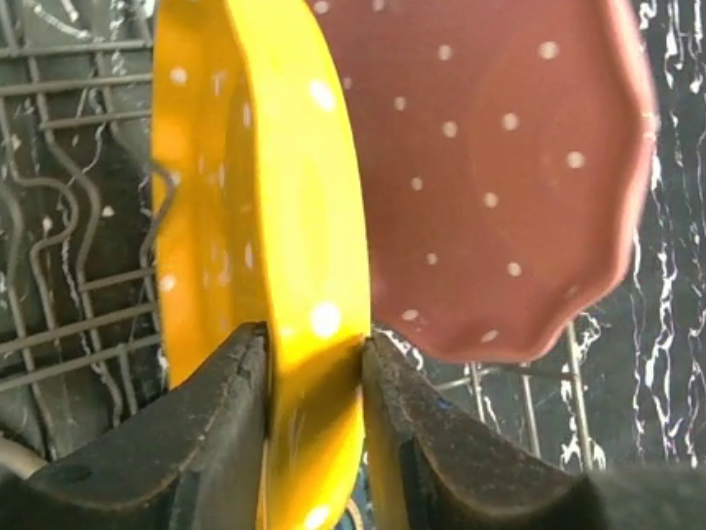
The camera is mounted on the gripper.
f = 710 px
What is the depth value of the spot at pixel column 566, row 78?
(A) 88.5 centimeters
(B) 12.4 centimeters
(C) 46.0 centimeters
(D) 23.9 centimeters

D

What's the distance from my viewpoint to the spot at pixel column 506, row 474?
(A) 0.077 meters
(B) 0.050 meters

A

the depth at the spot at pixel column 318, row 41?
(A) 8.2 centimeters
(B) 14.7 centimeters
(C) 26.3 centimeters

B

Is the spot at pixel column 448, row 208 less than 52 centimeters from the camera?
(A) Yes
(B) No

A

